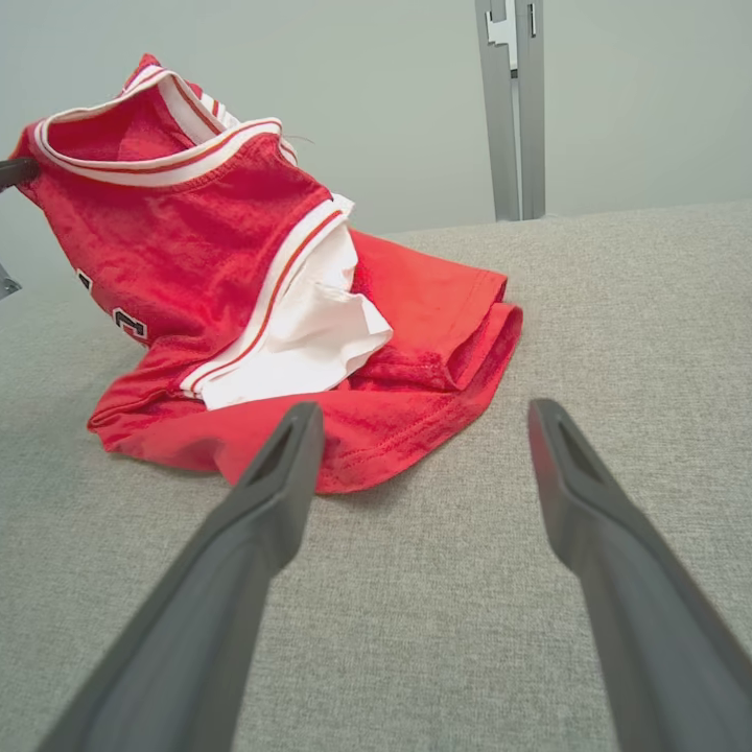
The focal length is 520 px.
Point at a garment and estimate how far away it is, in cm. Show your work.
Location: (283, 309)
Opposite edges: (128, 454), (315, 181)
Size in pixels = sqrt((315 - 128)^2 + (454 - 181)^2) = 331 px
Physical size ≈ 19.6 cm
Depth = focal length * physical size / size in pixels = 520 * 19.6 / 331 = 30.8 cm
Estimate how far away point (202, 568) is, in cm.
6.9
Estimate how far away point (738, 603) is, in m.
0.189
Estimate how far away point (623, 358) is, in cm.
29.0
